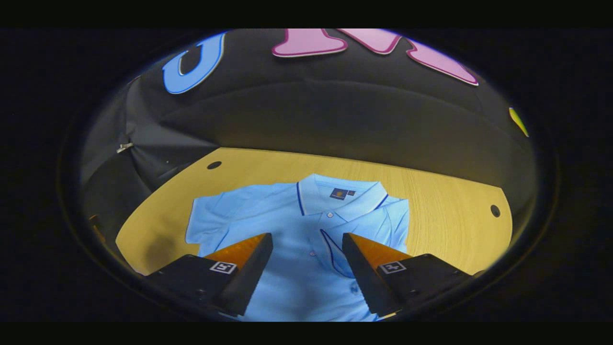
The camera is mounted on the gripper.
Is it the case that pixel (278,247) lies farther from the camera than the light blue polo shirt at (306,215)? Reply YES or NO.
NO.
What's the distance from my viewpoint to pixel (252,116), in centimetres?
32.0 cm.
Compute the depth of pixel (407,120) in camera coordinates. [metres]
0.200 m.
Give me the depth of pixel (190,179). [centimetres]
37.5 cm.
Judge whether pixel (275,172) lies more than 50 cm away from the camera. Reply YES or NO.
NO.
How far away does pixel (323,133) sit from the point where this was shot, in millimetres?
323 mm.
